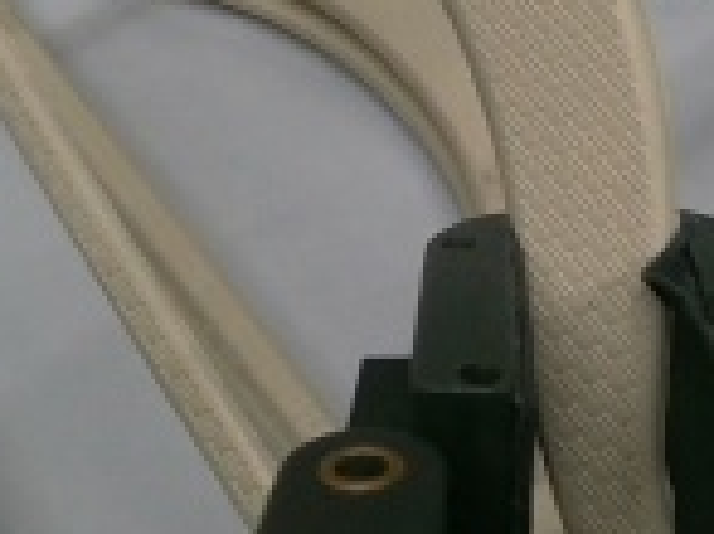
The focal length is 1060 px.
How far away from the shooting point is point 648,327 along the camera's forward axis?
3.44 inches

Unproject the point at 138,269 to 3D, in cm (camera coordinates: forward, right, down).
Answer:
(17.2, -3.4, 0.0)

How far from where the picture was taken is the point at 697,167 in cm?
18.4

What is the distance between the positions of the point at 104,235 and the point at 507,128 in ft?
0.32

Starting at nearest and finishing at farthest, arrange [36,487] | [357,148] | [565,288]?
[565,288]
[36,487]
[357,148]

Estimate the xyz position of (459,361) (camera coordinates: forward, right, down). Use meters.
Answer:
(0.074, 0.007, 0.007)

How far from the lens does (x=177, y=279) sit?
0.18m

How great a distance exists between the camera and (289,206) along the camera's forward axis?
185 mm

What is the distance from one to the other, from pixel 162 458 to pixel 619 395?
96 mm

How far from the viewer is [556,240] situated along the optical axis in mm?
90

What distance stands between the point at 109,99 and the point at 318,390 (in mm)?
68

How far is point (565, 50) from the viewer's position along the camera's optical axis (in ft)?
0.30

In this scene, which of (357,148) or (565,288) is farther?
(357,148)

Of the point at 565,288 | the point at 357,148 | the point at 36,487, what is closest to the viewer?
the point at 565,288

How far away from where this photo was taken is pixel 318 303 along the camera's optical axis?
0.18 metres

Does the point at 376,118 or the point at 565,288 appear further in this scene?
the point at 376,118

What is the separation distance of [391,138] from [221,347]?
48 mm

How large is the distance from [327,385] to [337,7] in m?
0.07

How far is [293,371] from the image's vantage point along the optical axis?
0.17 metres

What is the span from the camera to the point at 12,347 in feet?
0.58

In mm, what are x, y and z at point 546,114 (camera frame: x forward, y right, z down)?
(92, 17, -14)

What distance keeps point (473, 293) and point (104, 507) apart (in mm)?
99
